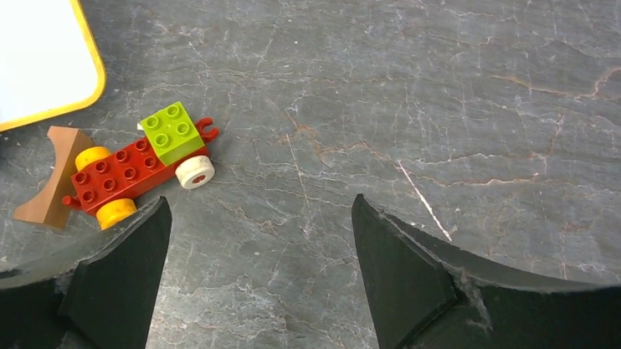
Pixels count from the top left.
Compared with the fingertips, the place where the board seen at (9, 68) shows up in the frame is higher.
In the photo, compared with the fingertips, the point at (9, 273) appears lower.
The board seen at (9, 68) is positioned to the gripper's left.
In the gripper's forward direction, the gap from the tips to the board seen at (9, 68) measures 145 millimeters.
